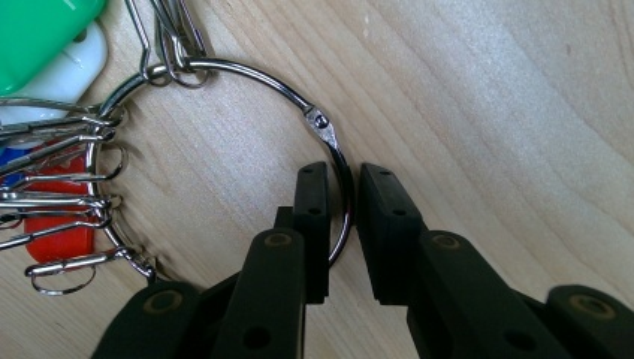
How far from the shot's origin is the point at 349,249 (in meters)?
0.117

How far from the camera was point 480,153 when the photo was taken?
0.339 feet

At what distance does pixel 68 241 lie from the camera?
11.7 centimetres

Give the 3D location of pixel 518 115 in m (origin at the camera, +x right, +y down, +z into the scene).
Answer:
(0.062, -0.019, 0.099)

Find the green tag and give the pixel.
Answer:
[42,26]

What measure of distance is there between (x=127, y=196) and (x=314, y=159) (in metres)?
0.067

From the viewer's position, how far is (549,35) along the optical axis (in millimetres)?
91

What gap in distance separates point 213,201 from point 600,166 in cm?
12.8

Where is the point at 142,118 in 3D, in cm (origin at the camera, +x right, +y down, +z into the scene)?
(-5.6, -1.9, 10.4)

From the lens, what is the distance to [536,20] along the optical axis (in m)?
0.090

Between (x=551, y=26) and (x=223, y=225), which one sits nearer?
(x=551, y=26)

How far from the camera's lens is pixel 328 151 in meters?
0.105

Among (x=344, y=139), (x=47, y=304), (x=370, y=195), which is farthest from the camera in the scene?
(x=47, y=304)

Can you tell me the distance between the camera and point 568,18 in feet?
0.294

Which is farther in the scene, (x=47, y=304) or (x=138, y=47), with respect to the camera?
(x=47, y=304)

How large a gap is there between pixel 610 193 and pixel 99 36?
0.167 metres

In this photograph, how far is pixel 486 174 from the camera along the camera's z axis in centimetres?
10.6
